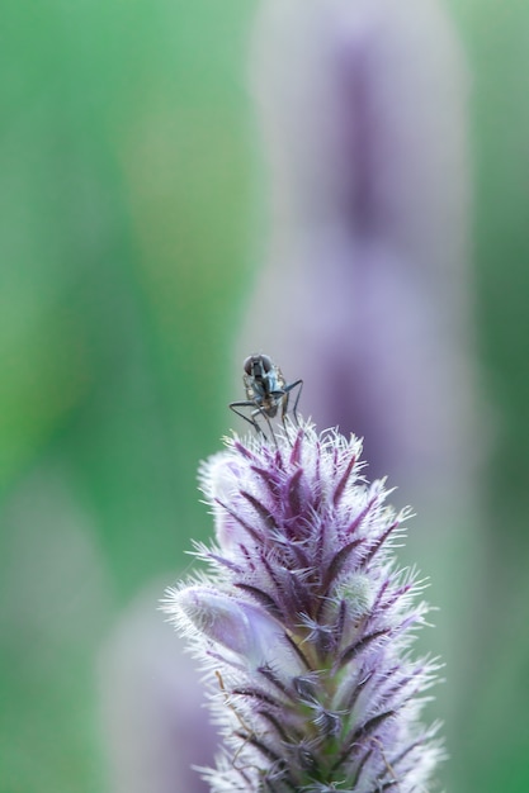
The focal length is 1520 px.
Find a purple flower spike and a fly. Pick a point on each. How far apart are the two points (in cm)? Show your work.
Purple flower spike: pixel (307, 622), depth ≈ 7.5 cm
Fly: pixel (265, 393), depth ≈ 8.8 cm
Difference in the image plane ≈ 1.2 cm
Depth difference = 8.8 - 7.5 = 1.3 cm
Total distance = √(difference in the image plane² + depth difference²) = √(1.2² + 1.3²) = 1.8 cm
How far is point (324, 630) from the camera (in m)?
0.075
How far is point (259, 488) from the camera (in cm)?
7.7
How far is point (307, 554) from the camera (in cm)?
7.5
